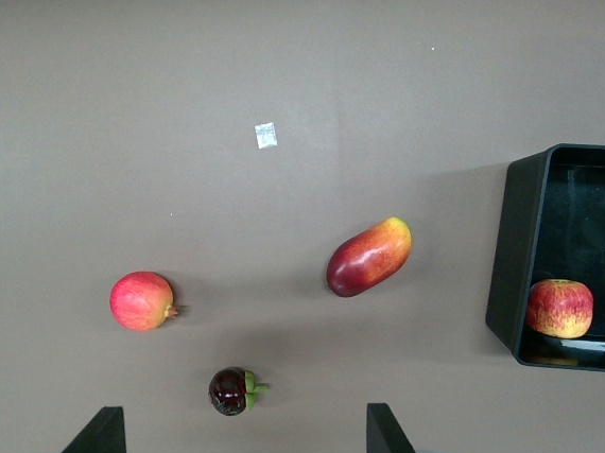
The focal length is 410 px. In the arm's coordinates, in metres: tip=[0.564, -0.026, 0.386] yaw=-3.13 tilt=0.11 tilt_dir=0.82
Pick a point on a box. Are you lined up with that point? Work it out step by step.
Box: pixel (508, 256)
Where the gripper would land: (289, 256)
Error right in the image: about 0.265 m
Error up in the image: about 0.005 m
Image right, in the arm's axes = (cos(yaw), sin(yaw)) = (cos(-3.13), sin(-3.13)) = (-1.000, -0.012)
Image up, in the arm's axes = (-sin(yaw), cos(yaw)) = (0.012, -1.000)
Move = error right * image right + error up * image up = 0.265 * (-1.000, -0.012) + 0.005 * (0.012, -1.000) = (-0.265, -0.008) m
New position = tip + move = (0.564, -0.026) + (-0.265, -0.008) = (0.299, -0.034) m
Length of the move = sqrt((-0.265)^2 + (-0.008)^2) = 0.265 m
Lined up (within 0.02 m)? 0.265 >= 0.02, so no
